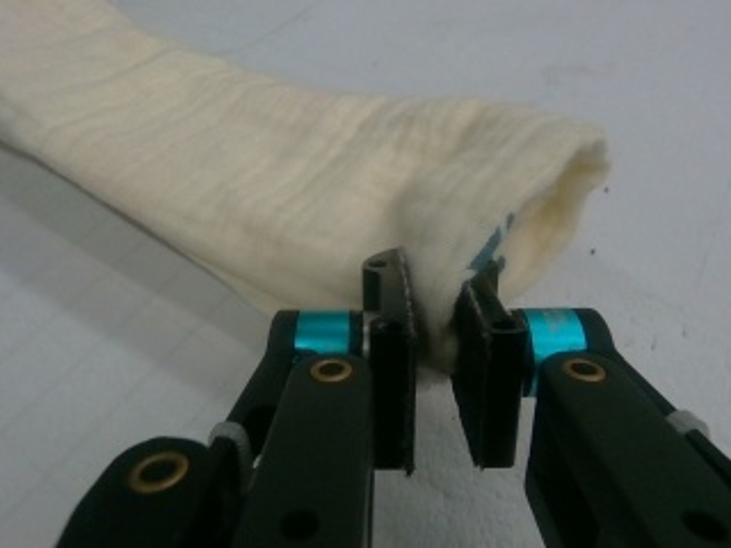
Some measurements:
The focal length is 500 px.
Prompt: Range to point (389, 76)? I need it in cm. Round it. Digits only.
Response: 22

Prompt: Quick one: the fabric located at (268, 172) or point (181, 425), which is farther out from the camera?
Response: fabric located at (268, 172)

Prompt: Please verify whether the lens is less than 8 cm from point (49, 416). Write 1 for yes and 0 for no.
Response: 0

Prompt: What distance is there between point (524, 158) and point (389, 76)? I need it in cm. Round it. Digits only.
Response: 12

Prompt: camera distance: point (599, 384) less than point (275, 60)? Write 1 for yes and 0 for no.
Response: 1

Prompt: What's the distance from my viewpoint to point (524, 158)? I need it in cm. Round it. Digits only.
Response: 12

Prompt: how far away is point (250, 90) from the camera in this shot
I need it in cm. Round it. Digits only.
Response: 19

